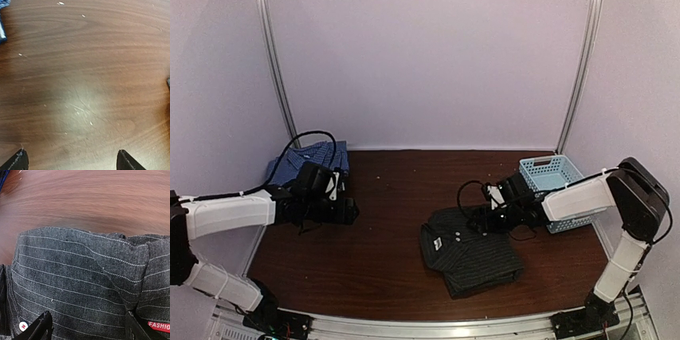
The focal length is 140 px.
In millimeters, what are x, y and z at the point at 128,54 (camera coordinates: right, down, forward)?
(84, -57, 256)

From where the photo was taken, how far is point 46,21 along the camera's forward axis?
0.233 meters

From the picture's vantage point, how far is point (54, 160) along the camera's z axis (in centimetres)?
17.4

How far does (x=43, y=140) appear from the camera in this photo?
178 mm

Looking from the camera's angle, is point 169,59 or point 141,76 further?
point 169,59

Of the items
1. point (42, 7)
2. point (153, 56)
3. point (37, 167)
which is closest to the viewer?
point (37, 167)

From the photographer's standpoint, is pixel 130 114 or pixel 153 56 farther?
pixel 153 56

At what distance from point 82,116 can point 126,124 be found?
0.242ft

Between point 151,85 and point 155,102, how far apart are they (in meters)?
0.035

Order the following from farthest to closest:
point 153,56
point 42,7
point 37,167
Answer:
point 153,56
point 42,7
point 37,167

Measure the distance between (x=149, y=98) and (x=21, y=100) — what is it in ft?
0.717

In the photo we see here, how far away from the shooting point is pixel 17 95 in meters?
0.186

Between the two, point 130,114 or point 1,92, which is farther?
point 130,114

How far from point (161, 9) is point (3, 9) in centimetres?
43.4

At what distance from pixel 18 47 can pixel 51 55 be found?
5.7 centimetres

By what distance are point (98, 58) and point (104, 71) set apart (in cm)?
2.5

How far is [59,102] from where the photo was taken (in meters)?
0.199

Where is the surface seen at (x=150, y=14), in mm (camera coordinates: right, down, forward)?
(179, -186, 320)

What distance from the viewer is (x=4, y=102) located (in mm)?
178

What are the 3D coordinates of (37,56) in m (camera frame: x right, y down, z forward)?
(-0.074, -0.045, 0.210)

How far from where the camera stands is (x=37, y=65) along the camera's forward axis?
0.675 ft

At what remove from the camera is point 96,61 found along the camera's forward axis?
0.233 meters

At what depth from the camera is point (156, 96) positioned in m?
0.247
